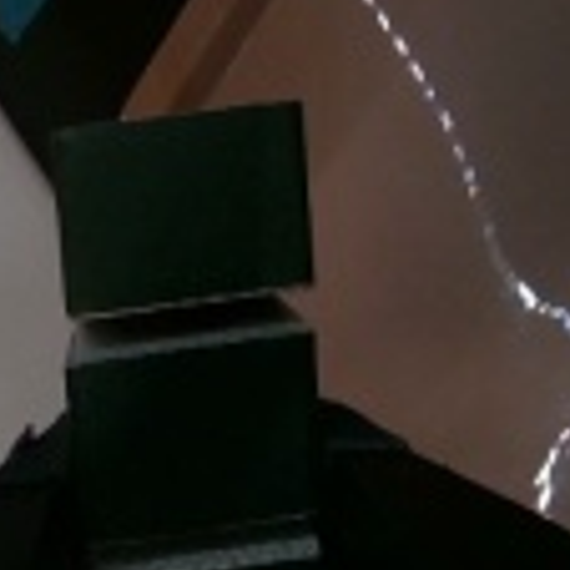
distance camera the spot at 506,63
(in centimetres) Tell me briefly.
Close to 26.3 cm.

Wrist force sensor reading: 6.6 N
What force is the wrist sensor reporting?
6.6 N

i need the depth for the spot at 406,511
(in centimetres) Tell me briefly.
Close to 10.0 cm.

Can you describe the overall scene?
Two dark, boxy shapes sit one above the other on the left, in front of a brownish background. A bright, silvery strand that looks like a cord or chain curves down the right side. Black shapes fill the lower corners.

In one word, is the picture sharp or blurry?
Blurry

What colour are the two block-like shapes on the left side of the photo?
They are a very dark green, almost black.

